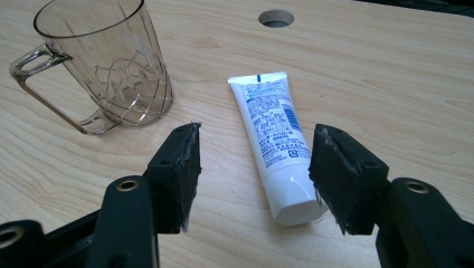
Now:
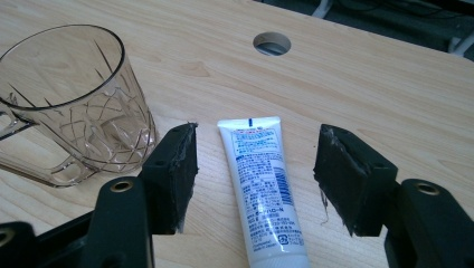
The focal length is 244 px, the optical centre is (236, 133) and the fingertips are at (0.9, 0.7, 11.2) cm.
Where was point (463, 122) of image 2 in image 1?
[469, 68]
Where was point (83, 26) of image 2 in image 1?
out of view
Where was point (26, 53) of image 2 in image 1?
[59, 6]
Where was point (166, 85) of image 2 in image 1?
[179, 56]
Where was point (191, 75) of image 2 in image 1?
[202, 47]
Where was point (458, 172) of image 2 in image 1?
[468, 109]
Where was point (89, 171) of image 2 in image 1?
[113, 123]
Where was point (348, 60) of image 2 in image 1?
[349, 26]
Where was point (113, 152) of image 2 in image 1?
[132, 110]
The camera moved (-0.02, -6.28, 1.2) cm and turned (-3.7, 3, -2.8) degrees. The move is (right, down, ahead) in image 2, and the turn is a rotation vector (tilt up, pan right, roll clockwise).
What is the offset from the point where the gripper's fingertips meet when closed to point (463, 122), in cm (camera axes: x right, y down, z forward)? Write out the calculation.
In image 1: (469, 68)
Lens distortion: small
With the camera's turn undone = (469, 68) rotated by (3.7, -3, 2.8) degrees = (453, 65)
Shift in y = 65 − 122 = -57 px
Pixels from centre = 65 − 133 = -68 px
Depth = (focal length × move down − pixels from centre × move ahead) ÷ shift = (244 × (-6.28) − (-68) × 1.2) ÷ (-57) = (-1532.32 − (-81.6)) ÷ (-57) = -1450.72 ÷ (-57) = 25.5 cm
Right of the camera ≈ 24.0 cm
Down from the camera ≈ -1.2 cm
From the fingertips = (right, down, depth) − fingertips = (24.0, -1.2, 25.5) − (0.9, 0.7, 11.2) = (23.1, -1.9, 14.3) cm
Would closing now pinch that exact spot? no
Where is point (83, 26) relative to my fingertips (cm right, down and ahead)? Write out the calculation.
In image 1: out of view, so can't triangulate
Depth by eye ≈ 17.2 cm
Right of the camera ≈ -10.9 cm
Down from the camera ≈ -7.7 cm
From the fingertips = (right, down, depth) − fingertips = (-10.9, -7.7, 17.2) − (0.9, 0.7, 11.2) = (-11.8, -8.4, 6.0) cm
Would closing now pinch that exact spot? no
